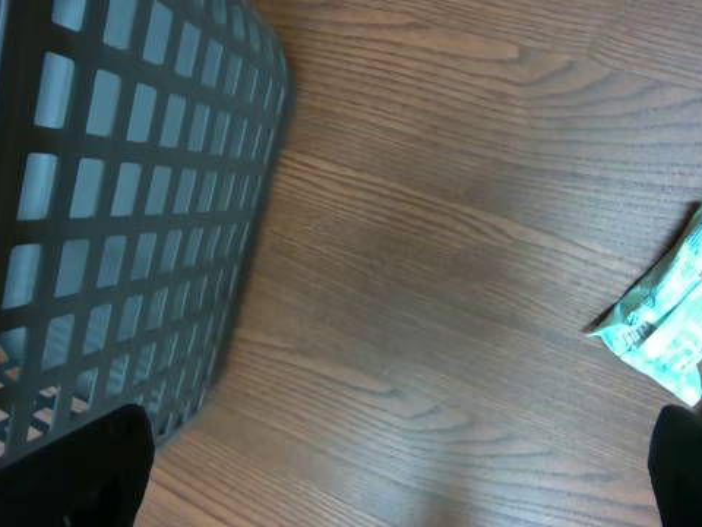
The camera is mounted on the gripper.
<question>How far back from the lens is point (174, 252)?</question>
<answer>11.7 inches from the camera.</answer>
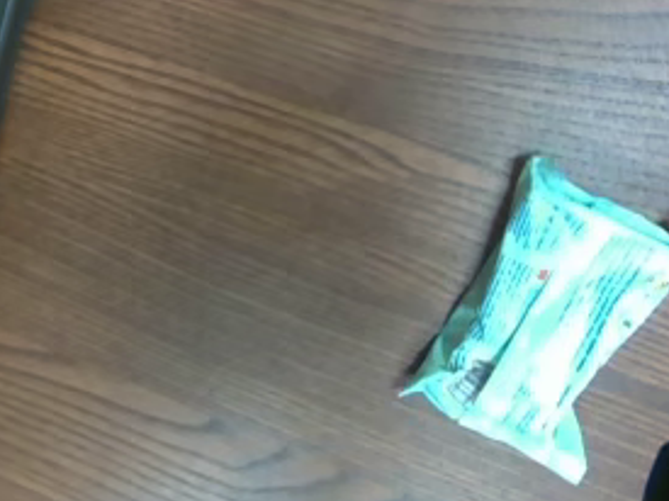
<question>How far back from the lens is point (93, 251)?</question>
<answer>15.6 inches from the camera.</answer>
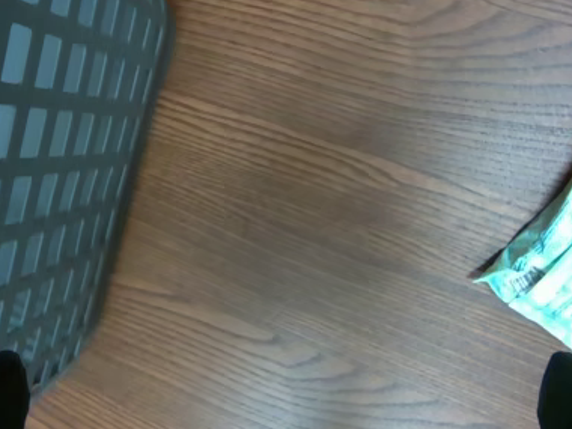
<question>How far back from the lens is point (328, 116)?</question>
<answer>14.6 inches from the camera.</answer>
